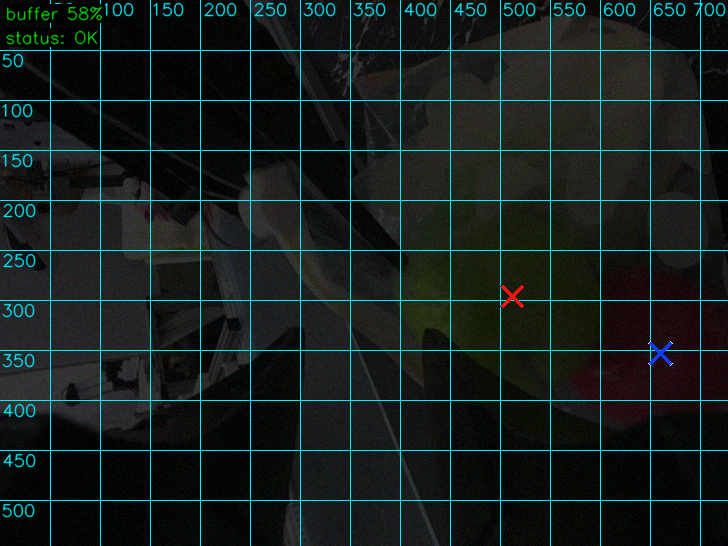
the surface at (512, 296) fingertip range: 0.057 meters
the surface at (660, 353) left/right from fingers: right by 0.112 meters
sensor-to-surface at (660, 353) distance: 0.167 meters
